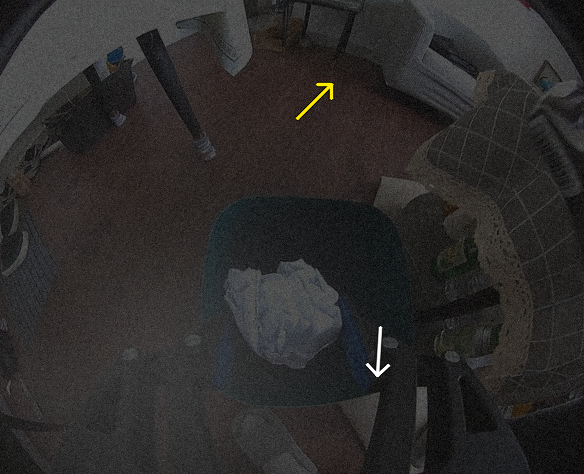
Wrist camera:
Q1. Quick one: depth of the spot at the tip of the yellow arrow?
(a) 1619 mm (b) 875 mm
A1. (b)

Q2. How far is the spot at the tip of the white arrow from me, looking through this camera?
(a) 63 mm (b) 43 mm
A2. (a)

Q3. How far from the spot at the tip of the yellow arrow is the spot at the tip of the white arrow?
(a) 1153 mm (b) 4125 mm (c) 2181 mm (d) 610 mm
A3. (a)

